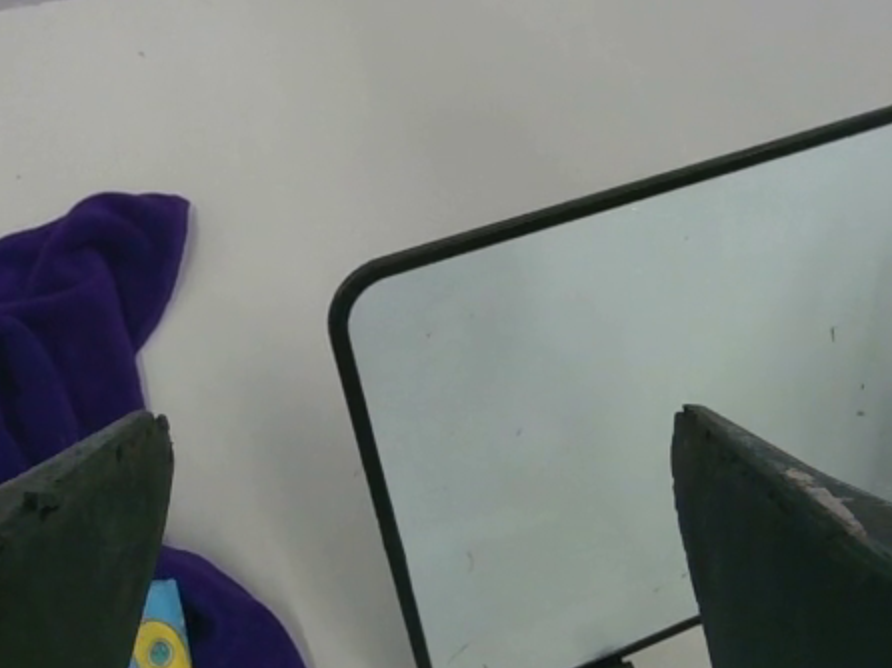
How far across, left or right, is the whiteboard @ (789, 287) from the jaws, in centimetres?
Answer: 13.5 right
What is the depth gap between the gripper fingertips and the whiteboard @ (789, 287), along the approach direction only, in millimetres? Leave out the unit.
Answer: 130
